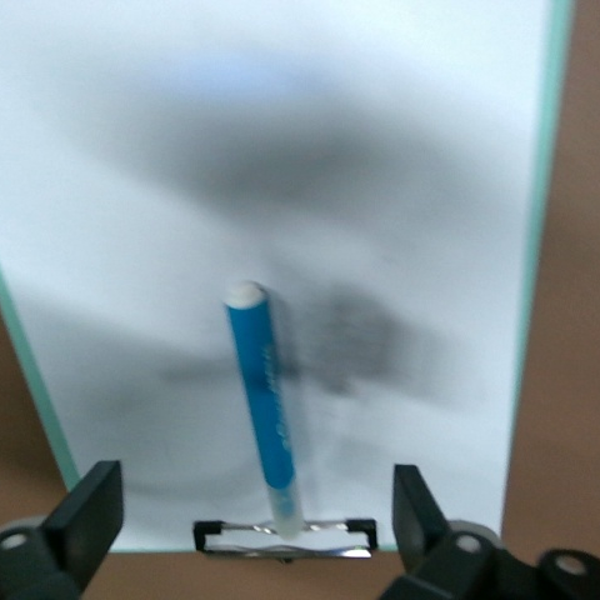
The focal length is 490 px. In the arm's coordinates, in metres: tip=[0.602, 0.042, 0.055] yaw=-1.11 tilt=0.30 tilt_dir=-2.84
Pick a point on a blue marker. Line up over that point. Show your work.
Blue marker: pixel (248, 300)
Going straight down, the gripper lands at: (272, 401)
Error right in the picture ≈ -0.008 m
Error up in the picture ≈ 0.044 m
Picture right, in the arm's axes = (cos(yaw), sin(yaw)) = (cos(-1.11), sin(-1.11)) = (0.445, -0.896)
Picture up, in the arm's axes = (-sin(yaw), cos(yaw)) = (0.896, 0.445)
Move = error right · picture right + error up · picture up = -0.008 · (0.445, -0.896) + 0.044 · (0.896, 0.445) = (0.036, 0.027) m
Goal = tip + move = (0.602, 0.042) + (0.036, 0.027) = (0.638, 0.069) m
Distance to move = √(0.036² + 0.027²) = 0.045 m
Lined up to begin with (within 0.02 m)? 0.045 ≥ 0.02, so no
